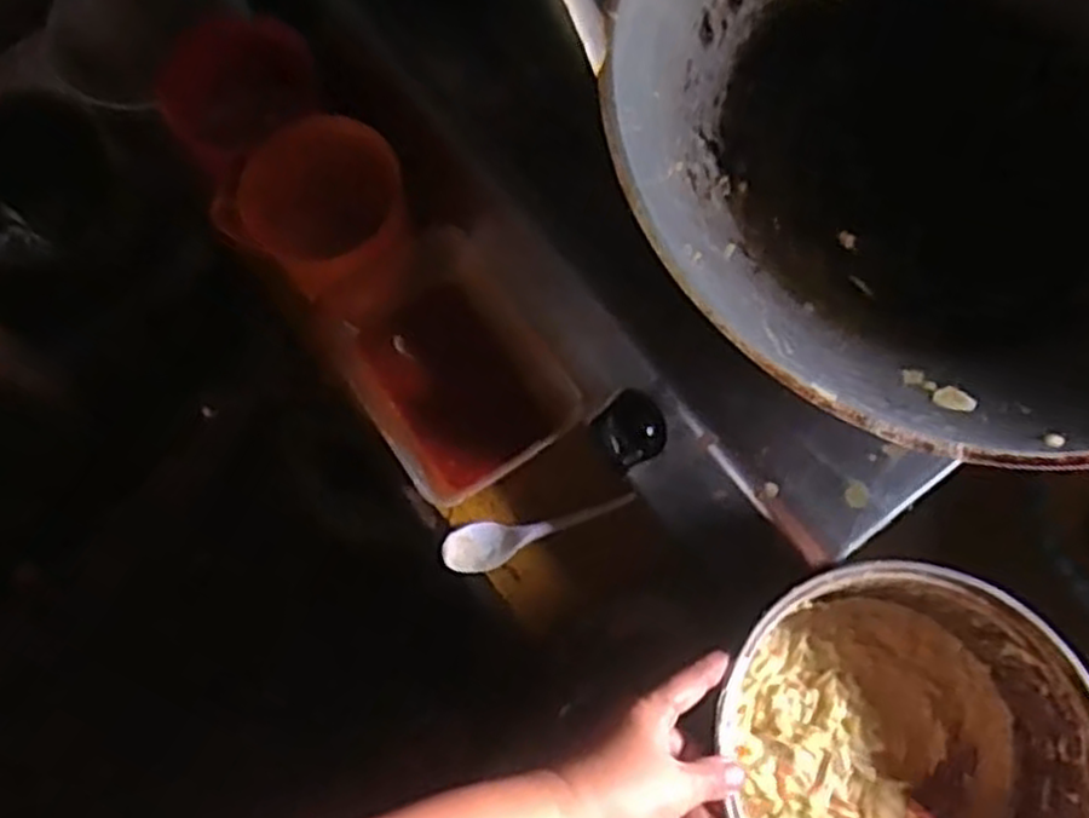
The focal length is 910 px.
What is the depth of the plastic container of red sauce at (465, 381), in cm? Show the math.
Edges: (402, 299), (518, 467)
Actual size across the line of sight ≈ 14.1 cm
Size in pixels = √((518 − 402)² + (467 − 299)²) = 204 px
Depth = focal length × actual size / size in pixels = 910 × 14.1 / 204 = 62.9 cm
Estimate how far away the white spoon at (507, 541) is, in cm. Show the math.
Edges: (445, 536), (634, 499)
Actual size across the line of sight ≈ 13.1 cm
Size in pixels = √((634 − 445)² + (536 − 499)²) = 193 px
Depth = focal length × actual size / size in pixels = 910 × 13.1 / 193 = 61.8 cm
